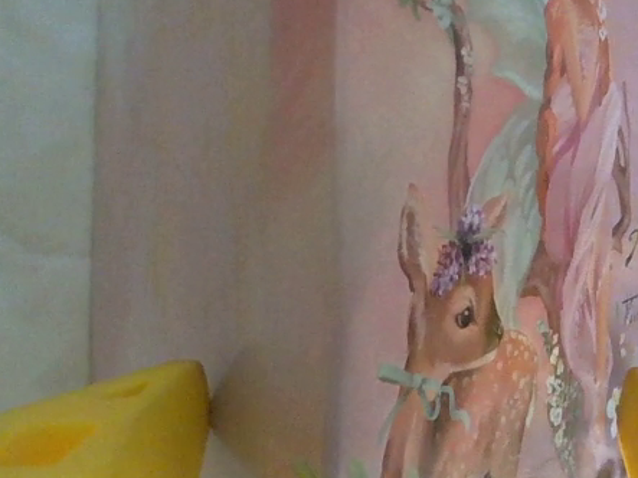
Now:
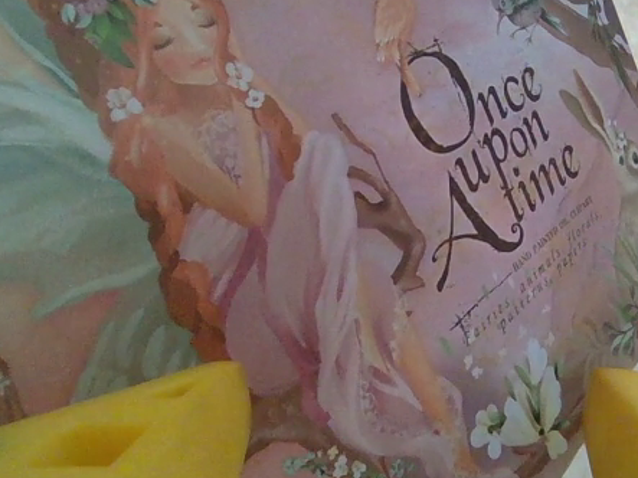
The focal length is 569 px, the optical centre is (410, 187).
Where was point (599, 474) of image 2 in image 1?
on the gripper
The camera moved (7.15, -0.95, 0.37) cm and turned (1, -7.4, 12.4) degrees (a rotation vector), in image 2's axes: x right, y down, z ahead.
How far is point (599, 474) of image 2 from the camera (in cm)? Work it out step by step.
Match in image 1: it moves with the camera, so can't triangulate
Estimated depth ≈ 8.8 cm
